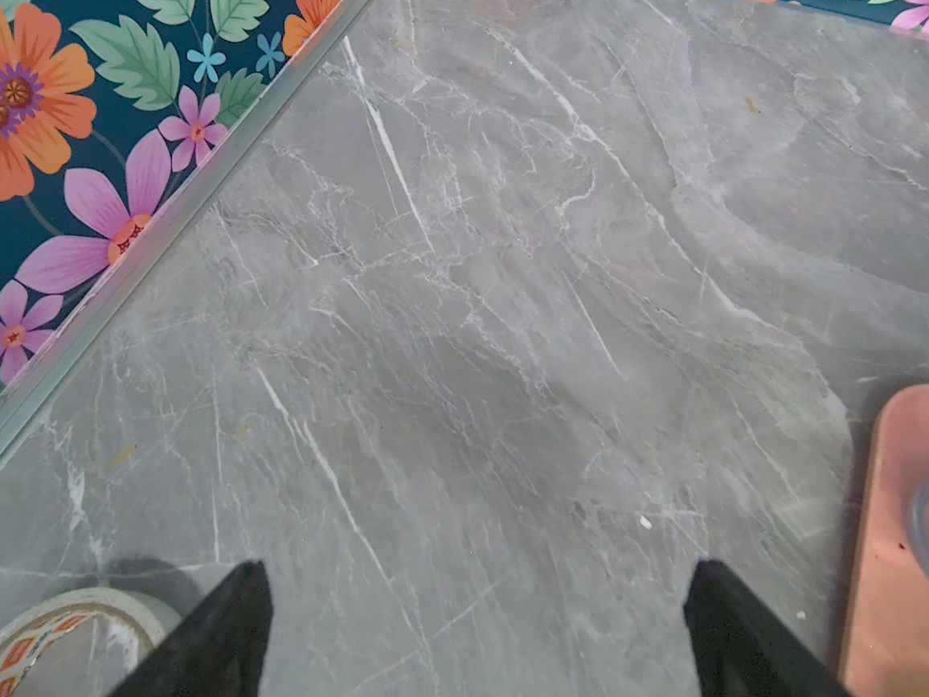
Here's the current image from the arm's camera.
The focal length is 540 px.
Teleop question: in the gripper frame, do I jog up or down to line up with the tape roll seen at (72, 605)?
Down.
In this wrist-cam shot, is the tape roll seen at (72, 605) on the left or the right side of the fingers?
Left.
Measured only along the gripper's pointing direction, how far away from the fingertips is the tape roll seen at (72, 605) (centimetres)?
8.0 centimetres.
